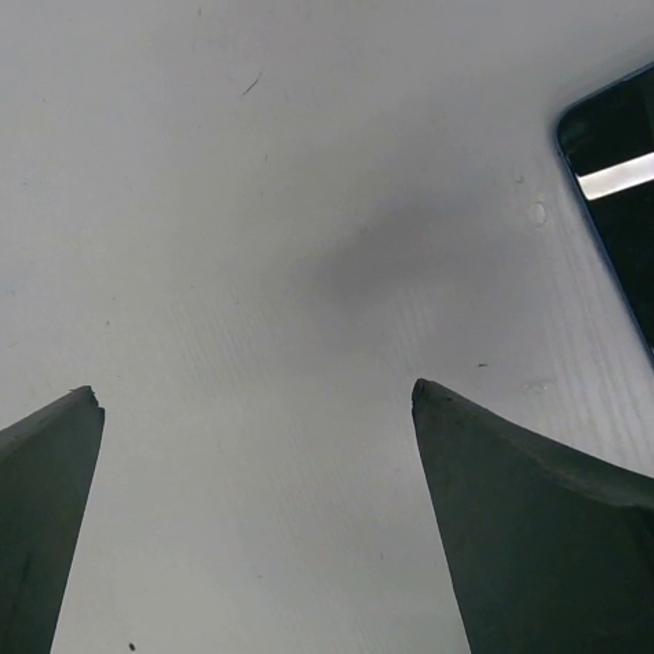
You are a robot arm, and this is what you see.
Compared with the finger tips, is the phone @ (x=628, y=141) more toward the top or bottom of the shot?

Top

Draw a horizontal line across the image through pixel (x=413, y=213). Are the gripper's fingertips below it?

Yep

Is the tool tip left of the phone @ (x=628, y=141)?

Yep

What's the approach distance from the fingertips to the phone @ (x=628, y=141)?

~4.1 inches

